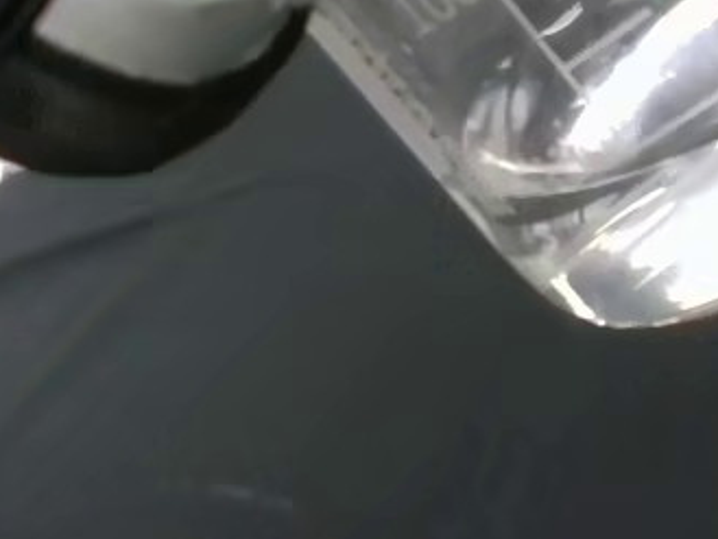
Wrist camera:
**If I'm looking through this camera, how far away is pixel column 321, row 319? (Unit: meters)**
Roughly 0.419m from the viewpoint.

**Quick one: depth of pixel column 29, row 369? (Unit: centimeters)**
Looks like 51.2cm.

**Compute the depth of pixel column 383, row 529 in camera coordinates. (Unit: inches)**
Maybe 12.0in.

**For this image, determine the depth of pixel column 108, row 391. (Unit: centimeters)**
The depth is 45.6cm.

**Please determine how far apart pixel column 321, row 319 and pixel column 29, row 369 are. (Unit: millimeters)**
About 148mm.

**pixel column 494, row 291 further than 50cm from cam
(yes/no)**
No.

